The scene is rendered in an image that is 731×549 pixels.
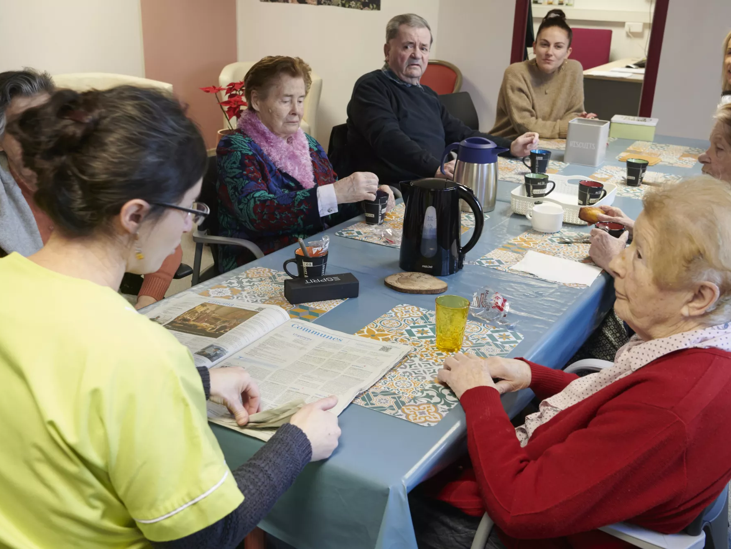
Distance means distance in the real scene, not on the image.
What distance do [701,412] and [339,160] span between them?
8.37 feet

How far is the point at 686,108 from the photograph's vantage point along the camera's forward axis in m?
4.80

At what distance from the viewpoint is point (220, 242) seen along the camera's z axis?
224 centimetres

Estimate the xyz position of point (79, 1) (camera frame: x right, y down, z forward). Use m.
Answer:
(-1.82, -1.73, 4.19)

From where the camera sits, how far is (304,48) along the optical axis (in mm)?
5385

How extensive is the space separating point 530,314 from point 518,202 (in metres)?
0.86

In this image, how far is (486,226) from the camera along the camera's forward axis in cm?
224

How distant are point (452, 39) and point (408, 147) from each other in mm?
2697

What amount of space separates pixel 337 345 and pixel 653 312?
60 cm

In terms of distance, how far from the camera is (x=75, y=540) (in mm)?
833

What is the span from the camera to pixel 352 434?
1.08 metres

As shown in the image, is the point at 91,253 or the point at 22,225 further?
the point at 22,225

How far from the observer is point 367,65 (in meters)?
5.23

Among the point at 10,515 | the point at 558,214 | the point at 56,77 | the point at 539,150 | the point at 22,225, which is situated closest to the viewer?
the point at 10,515

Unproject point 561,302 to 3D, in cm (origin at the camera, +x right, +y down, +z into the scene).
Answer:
(49, 7, 165)

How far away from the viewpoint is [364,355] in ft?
4.36

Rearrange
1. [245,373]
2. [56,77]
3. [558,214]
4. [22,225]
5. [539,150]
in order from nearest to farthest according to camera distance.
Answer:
1. [245,373]
2. [22,225]
3. [558,214]
4. [539,150]
5. [56,77]

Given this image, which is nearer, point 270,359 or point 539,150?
point 270,359

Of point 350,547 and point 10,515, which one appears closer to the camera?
point 10,515

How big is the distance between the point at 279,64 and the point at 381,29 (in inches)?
123

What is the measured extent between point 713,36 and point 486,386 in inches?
175

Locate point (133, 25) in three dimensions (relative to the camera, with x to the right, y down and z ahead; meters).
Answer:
(-1.62, -1.74, 4.61)

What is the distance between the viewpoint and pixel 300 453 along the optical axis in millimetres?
980
